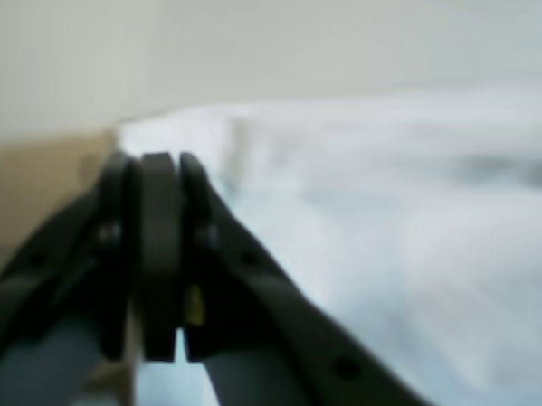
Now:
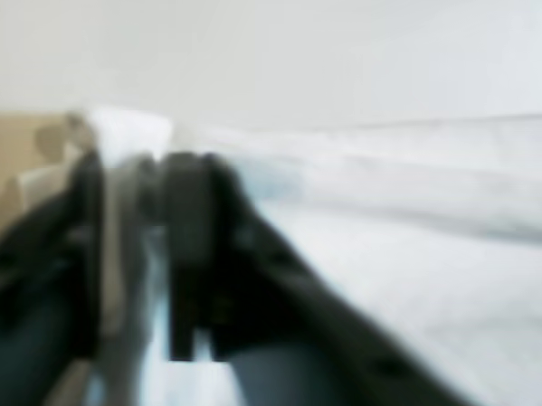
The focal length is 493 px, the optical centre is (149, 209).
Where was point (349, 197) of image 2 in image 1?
[391, 150]
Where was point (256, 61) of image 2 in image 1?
[294, 34]
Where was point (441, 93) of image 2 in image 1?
[477, 47]
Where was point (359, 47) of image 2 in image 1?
[390, 12]
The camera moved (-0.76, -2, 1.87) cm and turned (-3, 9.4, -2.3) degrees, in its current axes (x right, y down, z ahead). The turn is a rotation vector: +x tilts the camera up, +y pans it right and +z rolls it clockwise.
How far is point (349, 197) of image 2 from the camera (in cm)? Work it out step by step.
Same point in image 1: (391, 150)
Lens distortion: small
Without the rotation = (391, 150) rotated by (3, -9.4, 2.3) degrees = (301, 136)
Parallax in y = 136 - 197 = -61 px
Pixels from centre = 136 - 209 = -73 px
Depth = (focal length × move down - pixels from centre × move ahead) / parallax = (493 × (-2) - (-73) × 1.87) / (-61) = (-986 - (-136.51)) / (-61) = -849.49 / (-61) = 13.9 cm
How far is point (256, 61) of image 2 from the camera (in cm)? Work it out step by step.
Same point in image 1: (294, 34)
Lens distortion: small
Without the rotation = (294, 34) rotated by (3, -9.4, 2.3) degrees = (219, 15)
Parallax in y = 15 - 61 = -46 px
Pixels from centre = 15 - 209 = -194 px
Depth = (focal length × move down - pixels from centre × move ahead) / parallax = (493 × (-2) - (-194) × 1.87) / (-46) = (-986 - (-362.78)) / (-46) = -623.22 / (-46) = 13.5 cm
